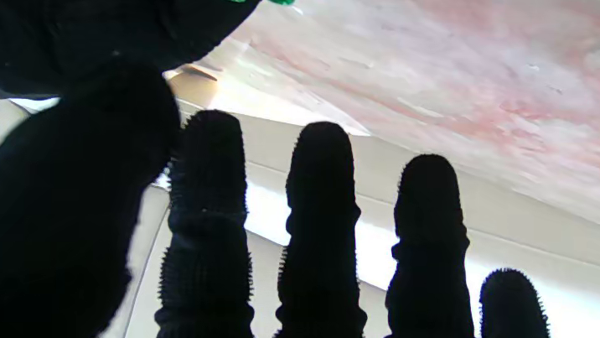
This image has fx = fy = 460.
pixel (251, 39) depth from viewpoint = 33.9 centimeters
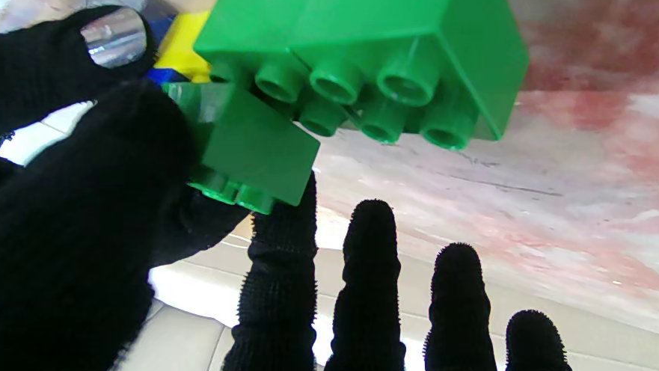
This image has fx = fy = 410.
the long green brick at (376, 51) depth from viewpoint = 6.9 centimeters
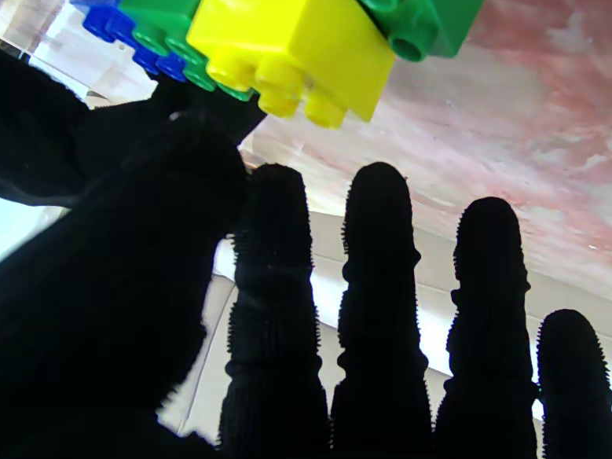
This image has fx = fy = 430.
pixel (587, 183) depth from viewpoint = 17.2 centimeters
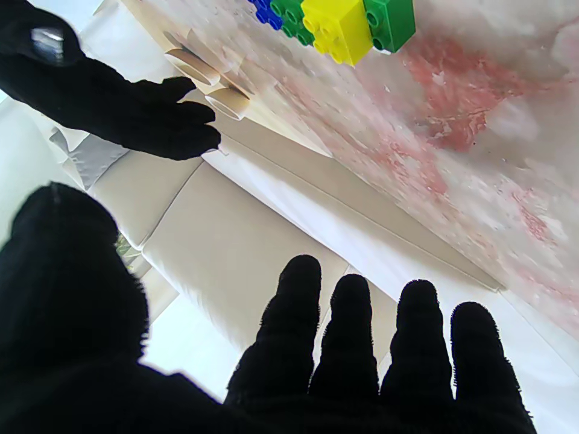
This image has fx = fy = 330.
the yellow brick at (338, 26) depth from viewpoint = 16.8 centimeters
